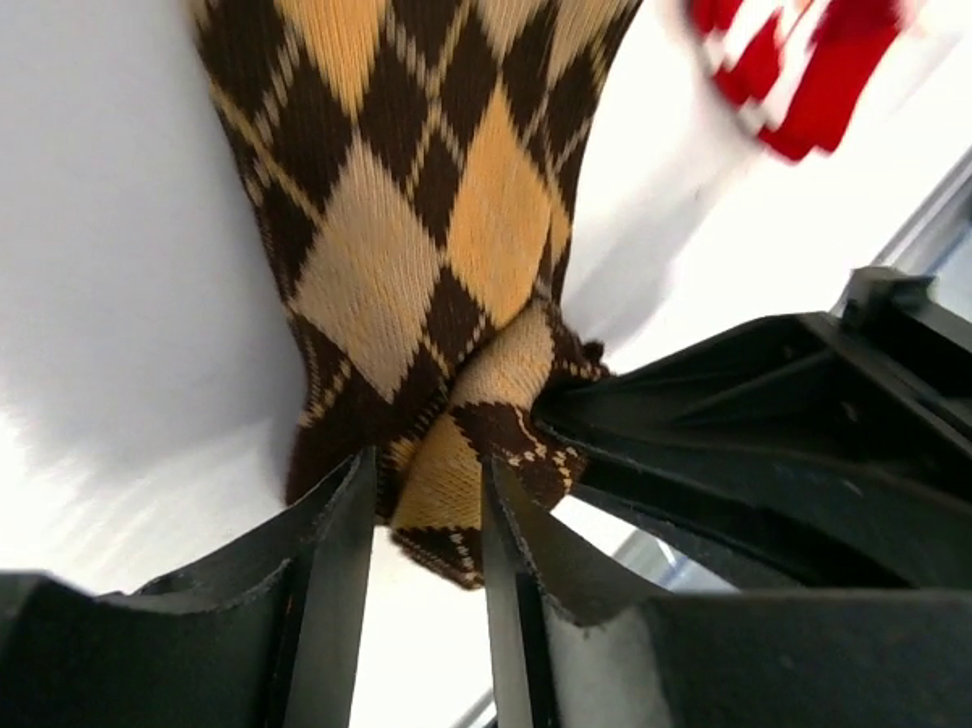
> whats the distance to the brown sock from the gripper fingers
Around 7.3 cm, I'd say.
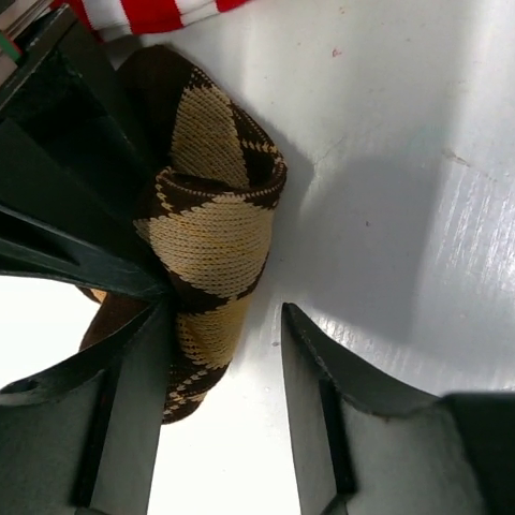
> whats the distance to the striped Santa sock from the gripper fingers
Around 11.1 cm, I'd say.
